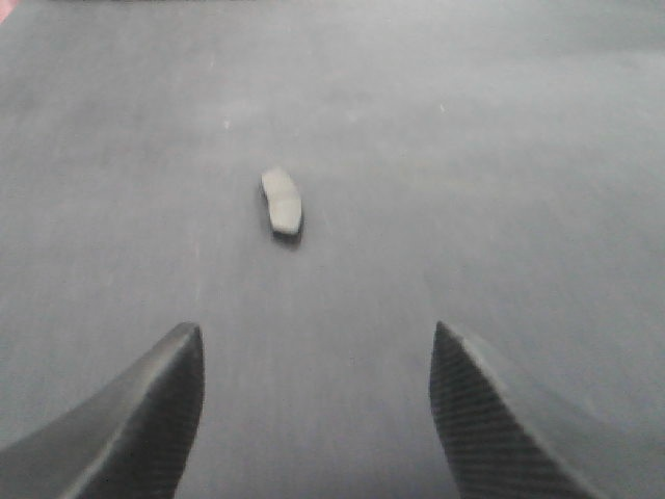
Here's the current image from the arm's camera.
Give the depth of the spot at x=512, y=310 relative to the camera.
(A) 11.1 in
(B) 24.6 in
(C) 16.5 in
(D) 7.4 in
C
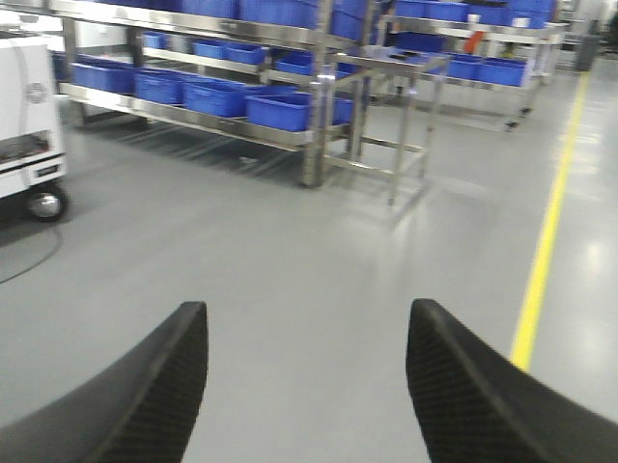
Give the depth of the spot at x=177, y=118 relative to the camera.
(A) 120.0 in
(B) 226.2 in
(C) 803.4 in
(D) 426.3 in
A
